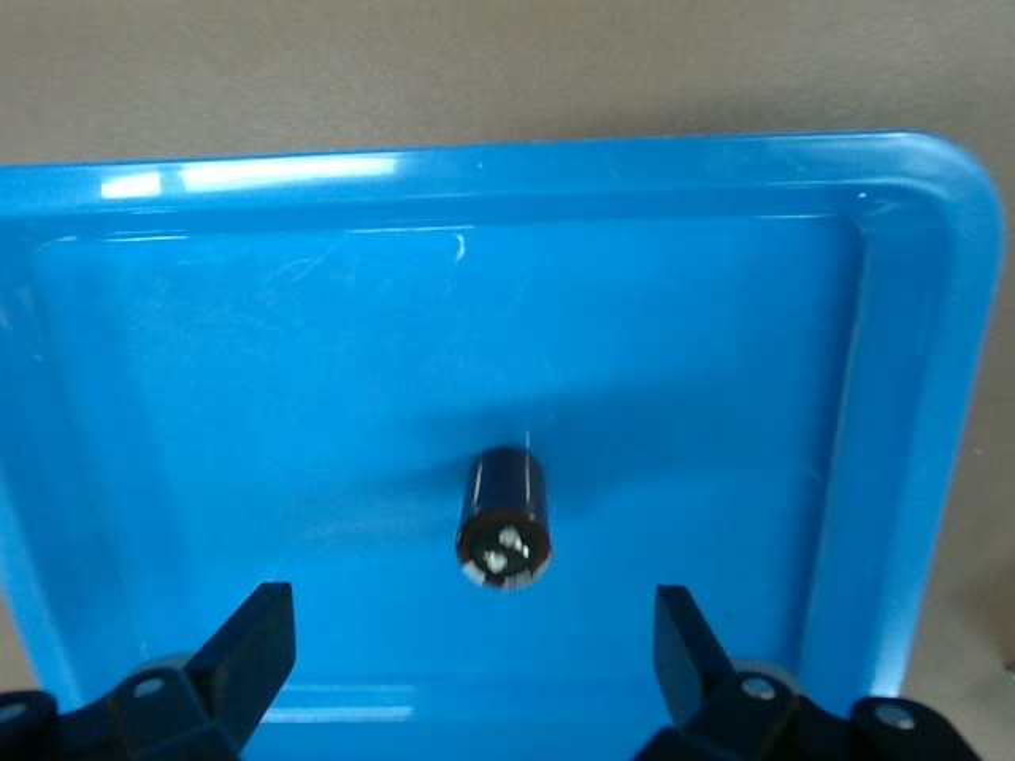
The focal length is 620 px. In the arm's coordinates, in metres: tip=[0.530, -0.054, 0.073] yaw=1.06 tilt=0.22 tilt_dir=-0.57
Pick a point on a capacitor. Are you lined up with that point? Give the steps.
Capacitor: pixel (506, 539)
Spot straight below the gripper: (480, 556)
Offset right in the picture ~ 0.009 m
Offset up in the picture ~ 0.006 m
Picture right, in the arm's axes = (cos(yaw), sin(yaw)) = (cos(1.06), sin(1.06)) = (0.489, 0.872)
Picture up, in the arm's axes = (-sin(yaw), cos(yaw)) = (-0.872, 0.489)
Move = offset right * picture right + offset up * picture up = 0.009 * (0.489, 0.872) + 0.006 * (-0.872, 0.489) = (-0.001, 0.011) m
New position = tip + move = (0.530, -0.054) + (-0.001, 0.011) = (0.529, -0.043) m
Distance to move = sqrt((-0.001)**2 + 0.011**2) = 0.011 m
Lined up (within 0.02 m)? 0.011 < 0.02, so yes
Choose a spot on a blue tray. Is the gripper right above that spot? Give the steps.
Blue tray: pixel (240, 316)
Spot straight below the gripper: (480, 556)
Offset right in the picture ~ -0.085 m
Offset up in the picture ~ 0.069 m
Picture right, in the arm's axes = (cos(yaw), sin(yaw)) = (cos(1.06), sin(1.06)) = (0.489, 0.872)
Picture up, in the arm's axes = (-sin(yaw), cos(yaw)) = (-0.872, 0.489)
Move = offset right * picture right + offset up * picture up = -0.085 * (0.489, 0.872) + 0.069 * (-0.872, 0.489) = (-0.102, -0.040) m
New position = tip + move = (0.530, -0.054) + (-0.102, -0.040) = (0.428, -0.094) m
Distance to move = sqrt((-0.102)**2 + (-0.040)**2) = 0.110 m
Lined up (within 0.02 m)? 0.110 >= 0.02, so no
